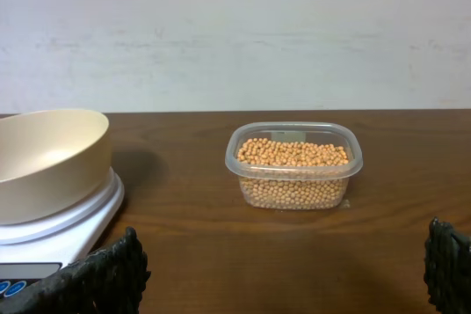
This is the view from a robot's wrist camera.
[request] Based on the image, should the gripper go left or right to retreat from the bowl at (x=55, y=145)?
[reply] right
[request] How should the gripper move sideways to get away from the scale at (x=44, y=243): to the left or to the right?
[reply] right
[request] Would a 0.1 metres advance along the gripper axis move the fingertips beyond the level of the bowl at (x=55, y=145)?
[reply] no
